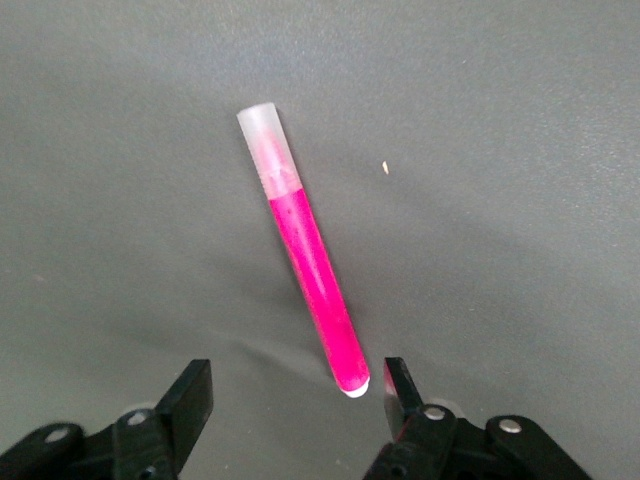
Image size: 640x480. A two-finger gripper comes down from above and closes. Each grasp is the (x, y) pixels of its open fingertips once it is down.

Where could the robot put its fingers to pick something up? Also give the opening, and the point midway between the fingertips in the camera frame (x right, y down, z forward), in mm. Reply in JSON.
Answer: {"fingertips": [[272, 273], [354, 247]], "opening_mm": 37, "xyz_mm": [-5, 7, 167]}

